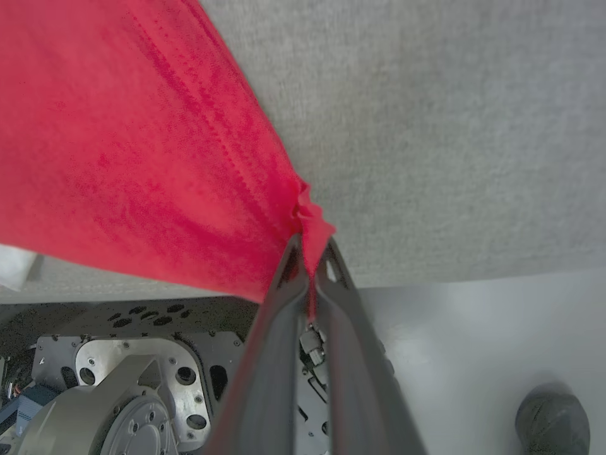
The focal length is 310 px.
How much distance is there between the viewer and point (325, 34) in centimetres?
10.0

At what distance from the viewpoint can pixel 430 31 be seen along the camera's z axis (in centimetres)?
9.7

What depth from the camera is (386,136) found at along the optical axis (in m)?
0.109

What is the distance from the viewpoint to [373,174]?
115 mm

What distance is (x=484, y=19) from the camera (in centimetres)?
9.4

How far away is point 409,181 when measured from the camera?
0.114m

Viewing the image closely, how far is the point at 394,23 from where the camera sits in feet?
0.321

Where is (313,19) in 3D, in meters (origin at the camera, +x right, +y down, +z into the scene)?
(0.003, -0.069, 0.100)

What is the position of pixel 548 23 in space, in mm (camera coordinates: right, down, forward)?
(78, -65, 92)

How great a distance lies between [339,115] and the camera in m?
0.108

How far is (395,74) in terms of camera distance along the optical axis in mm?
102
